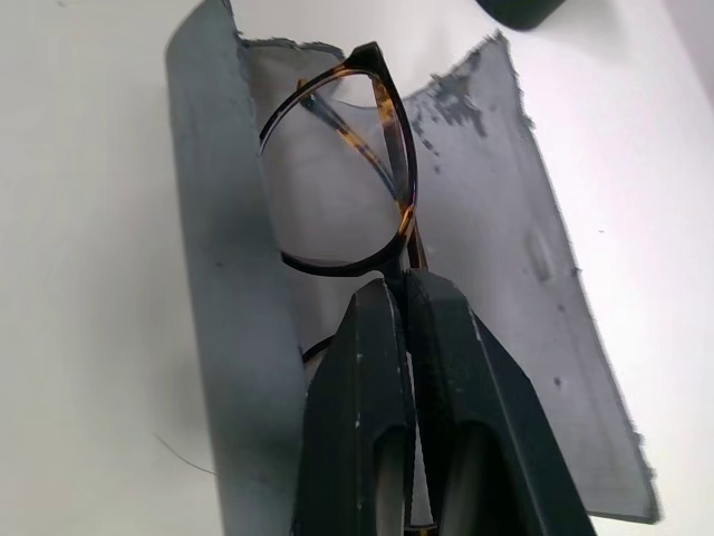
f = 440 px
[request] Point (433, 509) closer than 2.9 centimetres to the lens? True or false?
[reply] False.
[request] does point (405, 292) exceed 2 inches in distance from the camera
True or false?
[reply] True.
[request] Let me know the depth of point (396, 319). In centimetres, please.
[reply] 7.7 centimetres.
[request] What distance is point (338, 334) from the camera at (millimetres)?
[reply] 75 millimetres.
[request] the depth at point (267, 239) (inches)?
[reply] 3.5 inches.
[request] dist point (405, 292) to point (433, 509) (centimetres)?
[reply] 3.9 centimetres.
